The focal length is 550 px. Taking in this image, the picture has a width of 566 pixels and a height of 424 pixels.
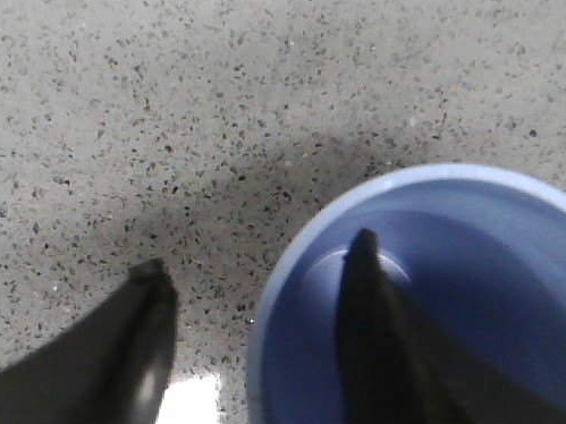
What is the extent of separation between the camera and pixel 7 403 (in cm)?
6.8

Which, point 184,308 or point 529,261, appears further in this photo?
point 184,308

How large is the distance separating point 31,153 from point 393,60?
14.4 centimetres

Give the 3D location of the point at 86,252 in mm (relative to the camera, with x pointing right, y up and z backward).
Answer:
(-73, -15, -207)

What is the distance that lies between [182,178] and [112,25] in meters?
0.068

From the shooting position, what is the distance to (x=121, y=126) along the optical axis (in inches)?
8.33

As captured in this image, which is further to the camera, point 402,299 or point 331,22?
point 331,22

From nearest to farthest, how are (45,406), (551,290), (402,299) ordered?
(45,406), (402,299), (551,290)

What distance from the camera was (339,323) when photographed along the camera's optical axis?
0.416ft

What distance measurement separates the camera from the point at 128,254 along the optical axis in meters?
0.208

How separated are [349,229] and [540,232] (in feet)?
0.210

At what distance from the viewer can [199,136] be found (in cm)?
21.2

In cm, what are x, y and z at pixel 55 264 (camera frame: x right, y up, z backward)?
(-8.4, -1.9, -20.6)

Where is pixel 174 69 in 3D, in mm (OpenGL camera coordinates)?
(-43, 56, -214)

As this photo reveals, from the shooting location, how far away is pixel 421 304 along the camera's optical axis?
0.675 ft

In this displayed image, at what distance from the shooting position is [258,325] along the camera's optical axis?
125 millimetres

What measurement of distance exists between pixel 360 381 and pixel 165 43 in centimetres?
15.8

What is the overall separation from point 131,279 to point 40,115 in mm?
131

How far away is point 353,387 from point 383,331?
0.064 ft

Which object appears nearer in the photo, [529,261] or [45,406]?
[45,406]

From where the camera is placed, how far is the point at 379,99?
0.708 ft

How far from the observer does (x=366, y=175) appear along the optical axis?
21.3 cm

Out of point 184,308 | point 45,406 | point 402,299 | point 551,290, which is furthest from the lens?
point 184,308
